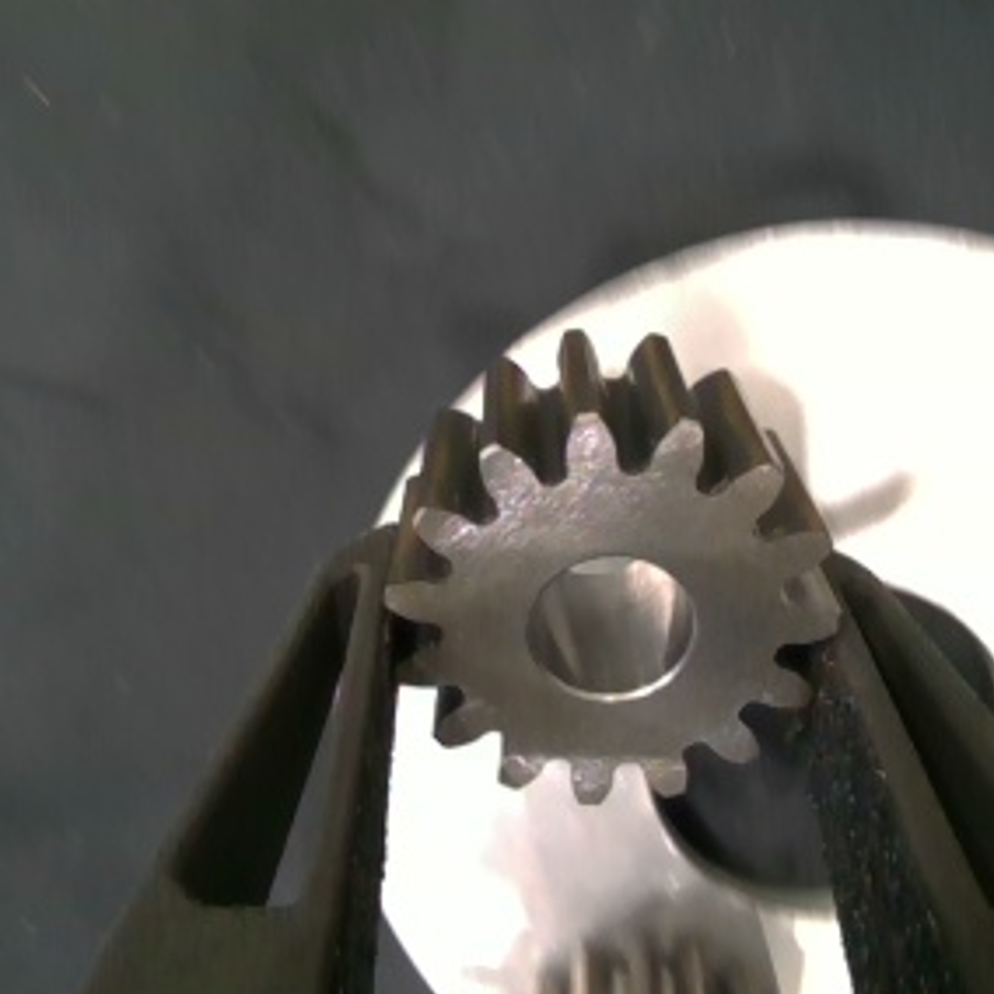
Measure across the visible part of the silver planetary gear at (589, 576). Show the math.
Real size ≈ 3.9 cm
Endpoints: (407, 668), (795, 474)
Apparent size = √((795 − 407)² + (668 − 474)²) = 434 px
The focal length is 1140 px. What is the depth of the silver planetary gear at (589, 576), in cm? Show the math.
Distance from the camera = focal length × real size / apparent size = 1140 × 3.9 / 434 = 10.2 cm
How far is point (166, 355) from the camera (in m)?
0.165
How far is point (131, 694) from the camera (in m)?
0.175
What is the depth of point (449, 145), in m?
0.156
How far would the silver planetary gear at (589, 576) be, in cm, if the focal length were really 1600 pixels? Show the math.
Distance from the camera = focal length × real size / apparent size = 1600 × 3.9 / 434 = 14.4 cm
